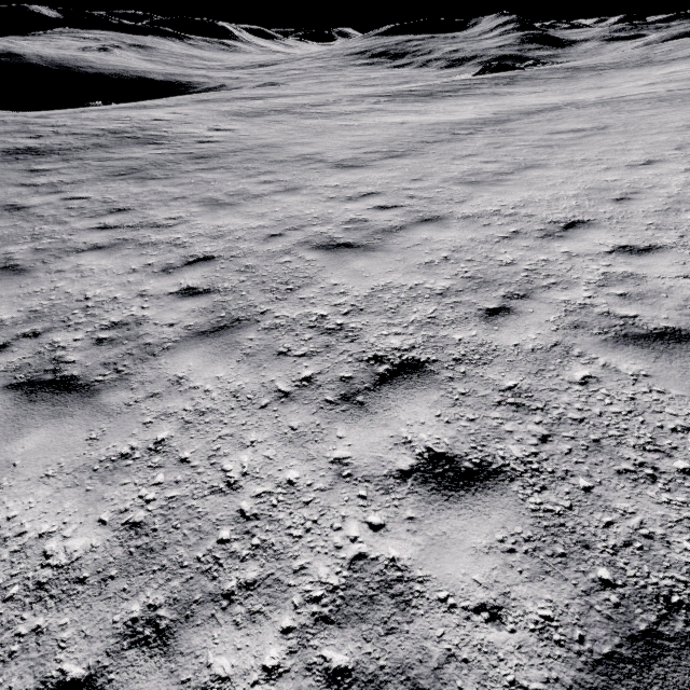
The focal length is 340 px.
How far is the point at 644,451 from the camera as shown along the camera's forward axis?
2.26 meters

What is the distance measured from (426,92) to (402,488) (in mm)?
33921

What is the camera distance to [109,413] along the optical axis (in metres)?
3.17

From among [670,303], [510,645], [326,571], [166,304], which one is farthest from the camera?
[166,304]

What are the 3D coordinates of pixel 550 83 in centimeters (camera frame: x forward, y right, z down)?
(2850, 1697, -2160)

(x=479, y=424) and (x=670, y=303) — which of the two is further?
(x=670, y=303)

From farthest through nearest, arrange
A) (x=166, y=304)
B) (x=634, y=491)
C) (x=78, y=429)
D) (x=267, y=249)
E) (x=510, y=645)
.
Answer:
(x=267, y=249)
(x=166, y=304)
(x=78, y=429)
(x=634, y=491)
(x=510, y=645)

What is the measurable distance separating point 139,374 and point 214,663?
8.91ft

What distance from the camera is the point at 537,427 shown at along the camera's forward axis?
2.50 metres

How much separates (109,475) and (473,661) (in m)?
2.64

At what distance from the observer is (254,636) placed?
1752 mm

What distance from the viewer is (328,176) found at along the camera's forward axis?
31.0 feet

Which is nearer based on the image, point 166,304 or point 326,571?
point 326,571

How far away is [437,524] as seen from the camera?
208cm

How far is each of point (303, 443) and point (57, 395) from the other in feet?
8.76

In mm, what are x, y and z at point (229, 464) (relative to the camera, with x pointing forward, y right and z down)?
(2588, -869, 894)

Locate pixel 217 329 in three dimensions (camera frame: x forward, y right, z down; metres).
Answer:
(4.10, -1.52, -0.19)

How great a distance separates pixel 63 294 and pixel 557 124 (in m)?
15.6

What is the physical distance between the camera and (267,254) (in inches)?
220

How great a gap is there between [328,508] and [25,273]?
6.69 meters

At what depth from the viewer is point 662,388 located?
2.62 meters

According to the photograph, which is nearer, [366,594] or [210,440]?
[366,594]

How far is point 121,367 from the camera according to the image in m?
3.70
